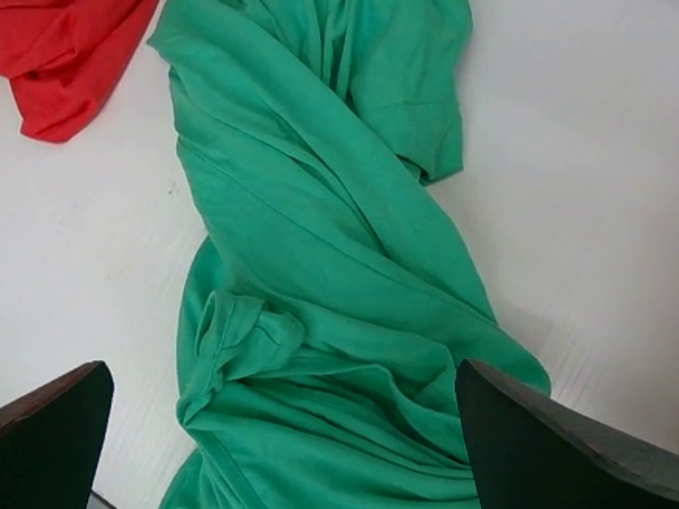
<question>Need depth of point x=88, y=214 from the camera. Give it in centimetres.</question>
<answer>Around 42.0 cm.</answer>
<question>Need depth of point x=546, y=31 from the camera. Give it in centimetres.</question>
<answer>Around 38.8 cm.</answer>
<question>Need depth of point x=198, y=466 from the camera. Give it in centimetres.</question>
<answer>Around 35.9 cm.</answer>
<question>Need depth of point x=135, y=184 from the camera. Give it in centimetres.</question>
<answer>Around 41.8 cm.</answer>
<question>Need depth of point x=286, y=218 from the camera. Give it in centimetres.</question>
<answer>Around 34.2 cm.</answer>
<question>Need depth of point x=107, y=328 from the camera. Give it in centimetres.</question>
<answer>Around 40.1 cm.</answer>
